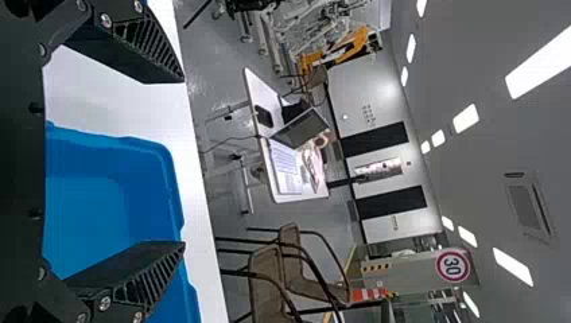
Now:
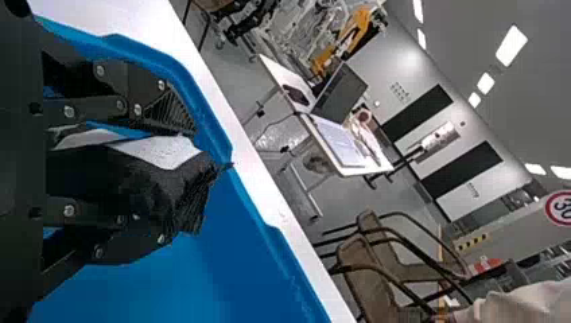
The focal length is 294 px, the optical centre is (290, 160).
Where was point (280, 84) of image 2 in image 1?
[253, 103]
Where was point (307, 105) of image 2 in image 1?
[271, 127]
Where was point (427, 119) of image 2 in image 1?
[382, 148]
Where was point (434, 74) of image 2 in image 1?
[403, 110]
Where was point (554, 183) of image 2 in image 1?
[456, 240]
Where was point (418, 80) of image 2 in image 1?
[388, 110]
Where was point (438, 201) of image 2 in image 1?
[363, 222]
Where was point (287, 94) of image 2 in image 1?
[255, 116]
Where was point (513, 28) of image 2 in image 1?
[473, 105]
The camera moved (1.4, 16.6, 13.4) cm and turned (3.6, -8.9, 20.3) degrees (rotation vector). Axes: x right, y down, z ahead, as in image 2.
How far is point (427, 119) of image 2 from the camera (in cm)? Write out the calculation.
Match in image 1: (382, 148)
Lens distortion: small
Corrected for the turn = (382, 148) rotated by (-3.6, 8.9, -20.3) degrees = (426, 125)
Parallax in y = 125 − 119 = 6 px, too small to triangulate
Estimated depth ≈ 789.8 cm
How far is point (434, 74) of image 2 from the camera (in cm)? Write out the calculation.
Match in image 1: (403, 110)
Lens distortion: small
Corrected for the turn = (403, 110) rotated by (-3.6, 8.9, -20.3) degrees = (433, 79)
Parallax in y = 79 − 74 = 5 px, too small to triangulate
Estimated depth ≈ 756.4 cm
